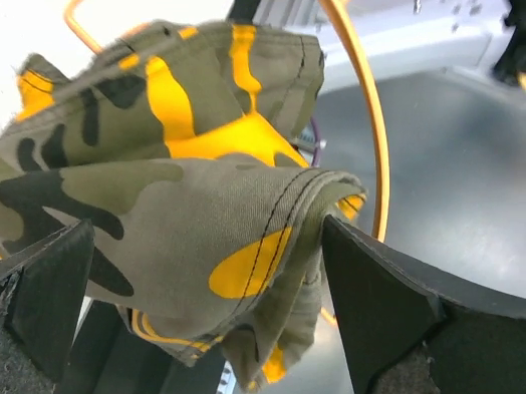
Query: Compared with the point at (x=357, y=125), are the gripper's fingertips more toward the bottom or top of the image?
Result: bottom
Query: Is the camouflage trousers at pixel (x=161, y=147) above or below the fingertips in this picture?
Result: above
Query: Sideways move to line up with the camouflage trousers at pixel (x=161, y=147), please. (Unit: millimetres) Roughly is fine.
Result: 23mm to the left
